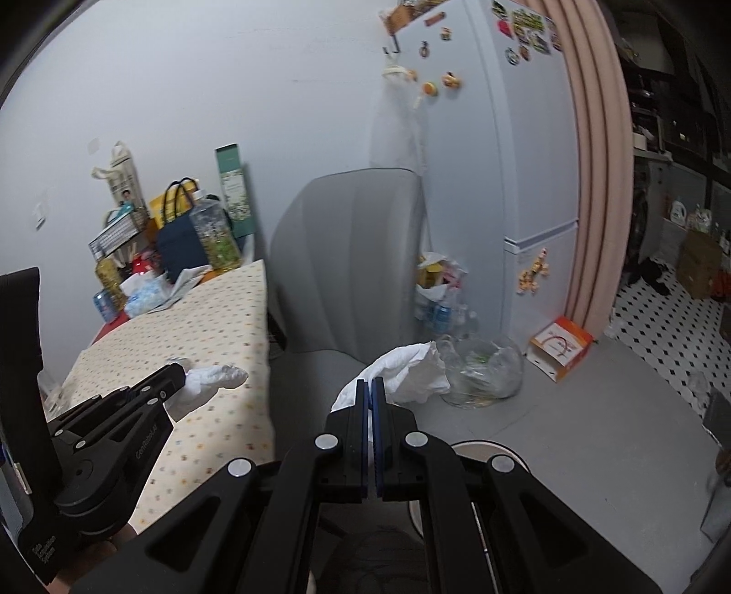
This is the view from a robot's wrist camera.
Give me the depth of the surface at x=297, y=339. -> ~809 mm
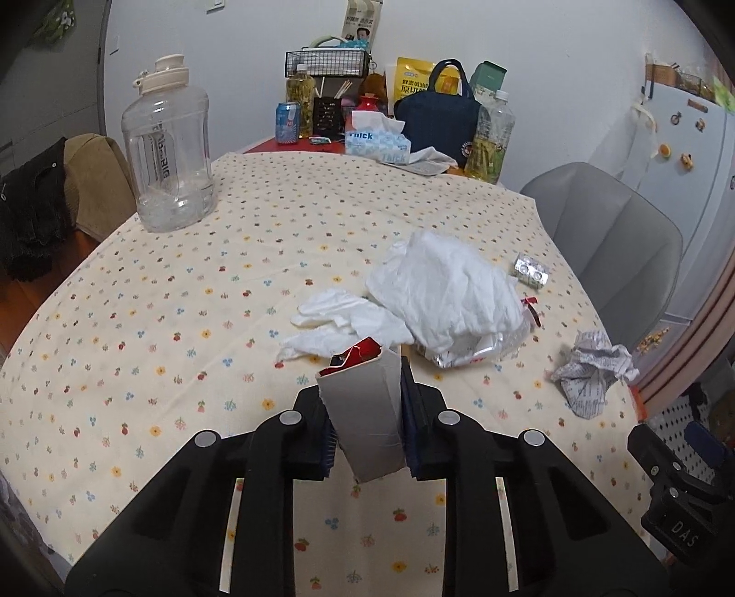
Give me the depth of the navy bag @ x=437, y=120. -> ~580 mm
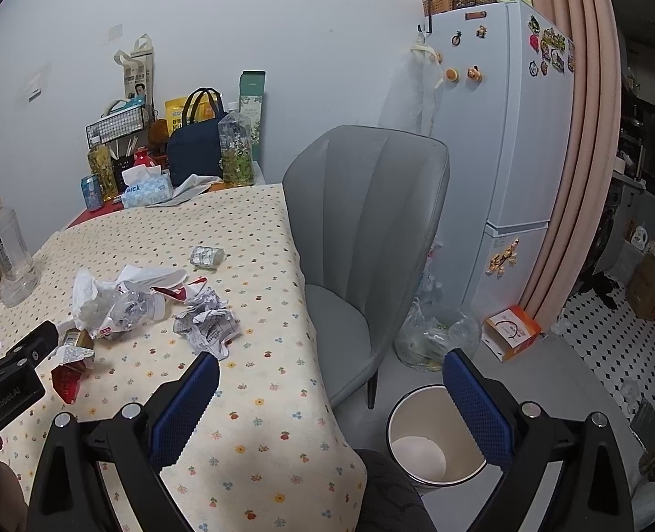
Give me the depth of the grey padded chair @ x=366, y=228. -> ~694 mm
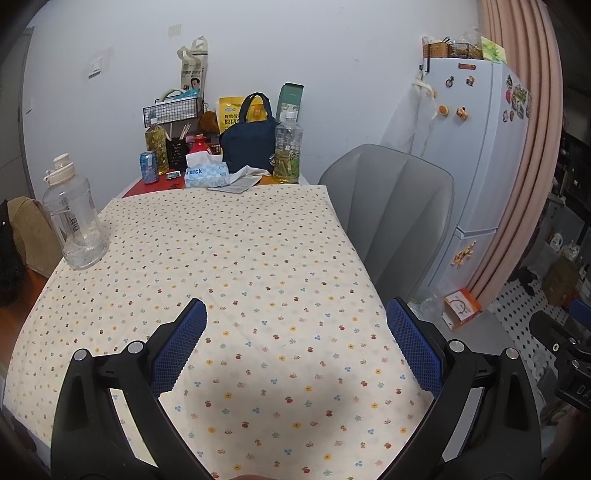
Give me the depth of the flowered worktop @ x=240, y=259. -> ~400 mm
